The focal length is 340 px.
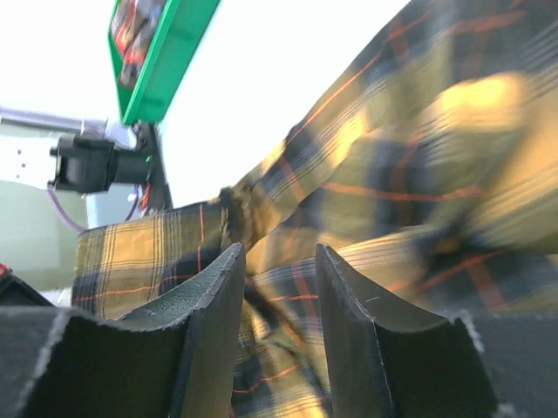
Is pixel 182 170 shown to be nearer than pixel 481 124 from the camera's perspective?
No

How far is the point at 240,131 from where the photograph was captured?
397 mm

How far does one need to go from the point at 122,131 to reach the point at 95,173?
26.5cm

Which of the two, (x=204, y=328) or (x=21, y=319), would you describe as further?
(x=204, y=328)

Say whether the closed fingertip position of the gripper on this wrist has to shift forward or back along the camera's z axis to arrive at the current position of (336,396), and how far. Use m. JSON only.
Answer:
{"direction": "back", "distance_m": 0.051}

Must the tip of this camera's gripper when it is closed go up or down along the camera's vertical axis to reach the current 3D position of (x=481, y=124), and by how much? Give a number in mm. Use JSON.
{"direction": "up", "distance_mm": 59}

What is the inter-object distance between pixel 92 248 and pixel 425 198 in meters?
0.32

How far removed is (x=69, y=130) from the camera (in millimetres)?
826

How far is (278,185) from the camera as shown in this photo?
1.055ft

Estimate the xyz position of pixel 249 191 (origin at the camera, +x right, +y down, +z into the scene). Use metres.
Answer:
(-0.034, -0.015, 0.366)

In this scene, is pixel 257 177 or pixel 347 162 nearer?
pixel 347 162

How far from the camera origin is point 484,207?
0.559ft

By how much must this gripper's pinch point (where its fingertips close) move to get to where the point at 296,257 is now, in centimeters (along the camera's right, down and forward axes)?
(1.3, 2.6, 13.0)

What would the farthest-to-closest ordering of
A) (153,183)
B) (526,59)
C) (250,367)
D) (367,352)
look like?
(153,183)
(250,367)
(526,59)
(367,352)

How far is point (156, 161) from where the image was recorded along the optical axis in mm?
580

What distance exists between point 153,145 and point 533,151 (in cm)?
55.1

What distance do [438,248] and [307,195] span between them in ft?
0.42

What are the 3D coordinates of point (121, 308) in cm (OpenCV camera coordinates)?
(-15.3, 10.0, 32.3)

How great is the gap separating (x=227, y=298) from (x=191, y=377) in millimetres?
37

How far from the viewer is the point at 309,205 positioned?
0.934 feet

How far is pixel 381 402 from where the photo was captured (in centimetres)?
6.2

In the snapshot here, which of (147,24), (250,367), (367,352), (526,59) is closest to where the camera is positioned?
(367,352)

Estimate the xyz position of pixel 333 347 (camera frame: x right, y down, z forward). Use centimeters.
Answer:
(1.6, 4.4, 10.3)

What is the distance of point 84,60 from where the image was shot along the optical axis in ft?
2.33

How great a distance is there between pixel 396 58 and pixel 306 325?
8.01 inches

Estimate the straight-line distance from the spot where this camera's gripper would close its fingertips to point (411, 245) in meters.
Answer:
0.10

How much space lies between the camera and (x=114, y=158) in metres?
0.53
